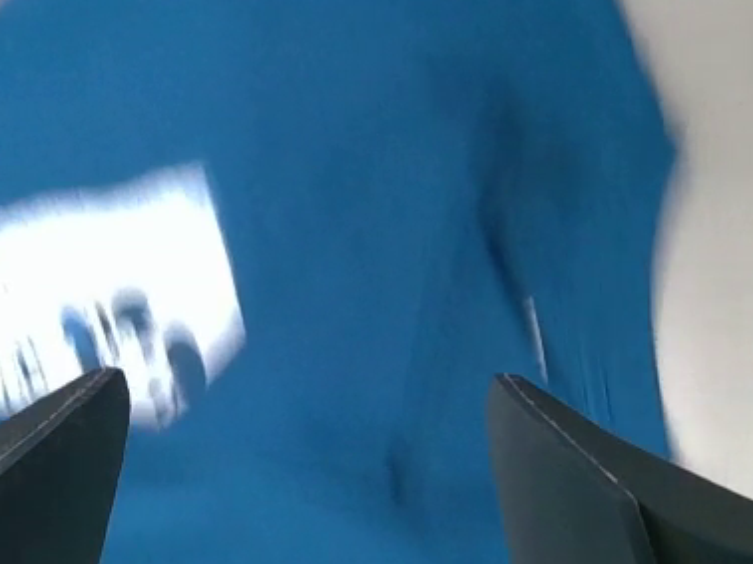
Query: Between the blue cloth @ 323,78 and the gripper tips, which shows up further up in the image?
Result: The blue cloth @ 323,78 is further up in the image.
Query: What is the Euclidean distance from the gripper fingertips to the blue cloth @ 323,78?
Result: Measured from the fingertips, the blue cloth @ 323,78 is 7.7 in away.
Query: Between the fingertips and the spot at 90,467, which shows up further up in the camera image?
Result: The fingertips are further up in the camera image.
